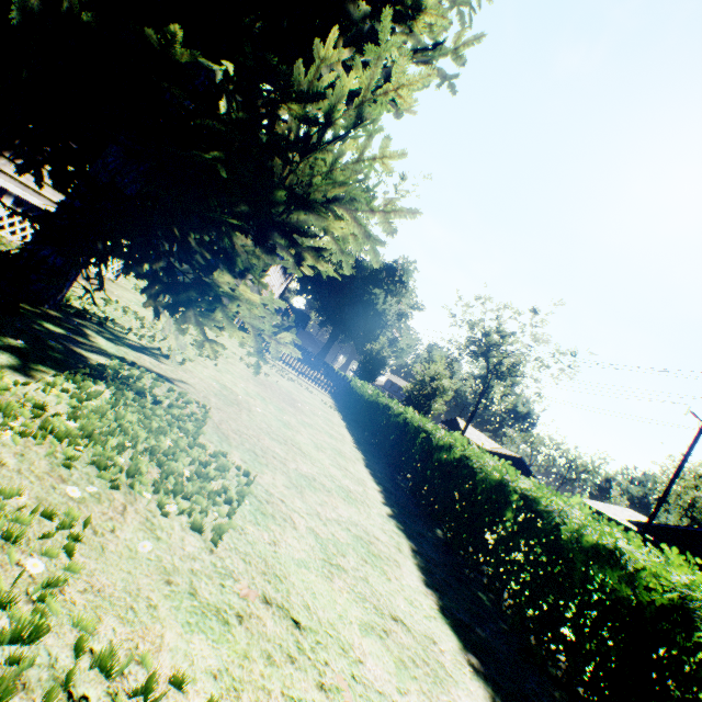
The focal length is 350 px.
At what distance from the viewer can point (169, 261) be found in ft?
17.8

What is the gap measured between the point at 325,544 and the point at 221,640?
181 centimetres

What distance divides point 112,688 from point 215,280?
4.50m

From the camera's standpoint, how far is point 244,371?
10.6m

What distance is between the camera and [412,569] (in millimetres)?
4359

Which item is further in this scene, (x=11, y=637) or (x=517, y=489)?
(x=517, y=489)

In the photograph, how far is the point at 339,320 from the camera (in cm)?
6088

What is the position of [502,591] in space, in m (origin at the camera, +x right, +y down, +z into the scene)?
(2.21, 3.51, 5.12)

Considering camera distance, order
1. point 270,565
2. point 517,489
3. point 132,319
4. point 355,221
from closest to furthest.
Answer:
1. point 270,565
2. point 355,221
3. point 517,489
4. point 132,319

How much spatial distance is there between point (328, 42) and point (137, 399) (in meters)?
4.36

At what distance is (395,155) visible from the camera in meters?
4.08

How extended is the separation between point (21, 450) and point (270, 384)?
921 centimetres

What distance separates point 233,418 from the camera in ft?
18.3

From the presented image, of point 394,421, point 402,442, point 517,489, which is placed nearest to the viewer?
point 517,489

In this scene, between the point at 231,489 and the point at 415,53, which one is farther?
the point at 415,53

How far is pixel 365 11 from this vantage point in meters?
4.17

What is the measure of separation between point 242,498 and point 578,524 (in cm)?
382

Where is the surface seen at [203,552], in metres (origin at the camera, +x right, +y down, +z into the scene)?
(-1.01, 1.37, 2.39)

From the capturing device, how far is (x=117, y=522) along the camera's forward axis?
2.18 m

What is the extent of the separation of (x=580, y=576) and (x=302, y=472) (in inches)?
141

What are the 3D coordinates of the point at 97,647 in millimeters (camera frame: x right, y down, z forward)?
(-1070, 1251, 1479)

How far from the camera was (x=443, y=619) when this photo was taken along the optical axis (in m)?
3.64
